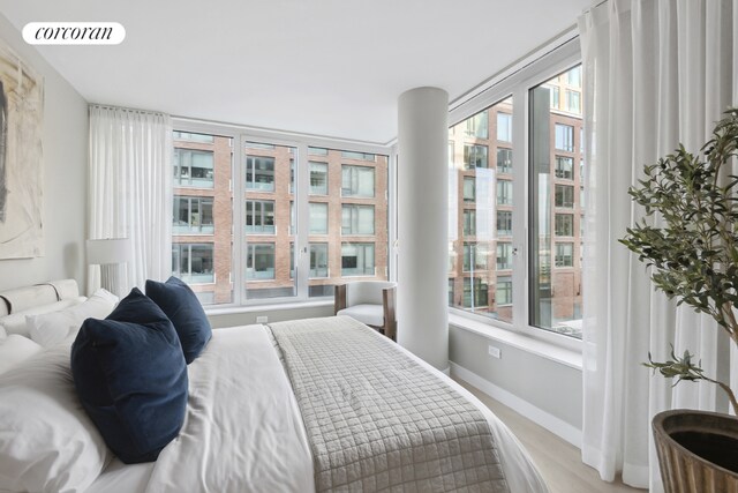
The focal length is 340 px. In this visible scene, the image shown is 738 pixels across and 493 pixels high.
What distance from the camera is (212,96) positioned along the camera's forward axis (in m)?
3.18

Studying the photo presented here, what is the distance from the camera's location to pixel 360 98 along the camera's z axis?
10.7 feet

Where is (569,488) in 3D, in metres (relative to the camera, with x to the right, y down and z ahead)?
(1.05, 1.28, 1.76)

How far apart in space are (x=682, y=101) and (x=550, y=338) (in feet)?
5.66

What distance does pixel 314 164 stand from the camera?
4.50 m

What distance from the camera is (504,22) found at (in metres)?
2.17

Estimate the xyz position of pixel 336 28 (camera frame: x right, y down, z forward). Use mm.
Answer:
(-216, -1433, 2203)

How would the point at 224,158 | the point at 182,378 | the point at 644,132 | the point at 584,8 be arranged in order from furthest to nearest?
the point at 224,158
the point at 584,8
the point at 644,132
the point at 182,378

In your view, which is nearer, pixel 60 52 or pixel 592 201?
pixel 592 201

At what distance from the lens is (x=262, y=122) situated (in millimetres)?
3877

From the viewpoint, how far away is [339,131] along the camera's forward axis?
13.7 feet

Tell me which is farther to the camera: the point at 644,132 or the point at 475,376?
the point at 475,376

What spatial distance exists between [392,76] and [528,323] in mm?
2375

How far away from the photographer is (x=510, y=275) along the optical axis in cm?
300

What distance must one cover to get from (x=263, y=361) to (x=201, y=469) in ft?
2.72

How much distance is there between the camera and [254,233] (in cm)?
420

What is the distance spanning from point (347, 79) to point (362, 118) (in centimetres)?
91

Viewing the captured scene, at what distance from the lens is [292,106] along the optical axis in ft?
11.2

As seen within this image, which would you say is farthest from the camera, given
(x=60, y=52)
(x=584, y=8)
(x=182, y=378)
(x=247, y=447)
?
(x=60, y=52)

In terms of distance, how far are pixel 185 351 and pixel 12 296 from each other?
1.02 metres

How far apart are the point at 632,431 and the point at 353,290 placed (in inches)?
117

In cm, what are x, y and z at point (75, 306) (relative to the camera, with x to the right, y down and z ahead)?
(-175, 36, 200)

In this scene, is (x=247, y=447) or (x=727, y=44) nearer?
(x=247, y=447)
